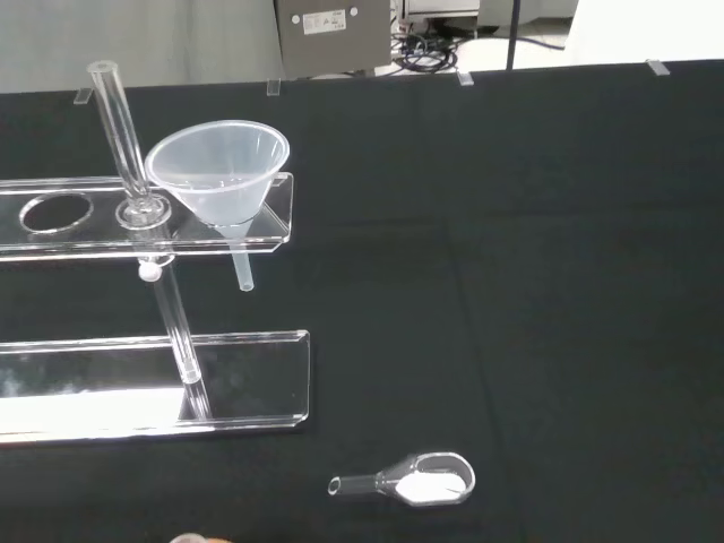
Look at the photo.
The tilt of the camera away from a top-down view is 47 degrees.
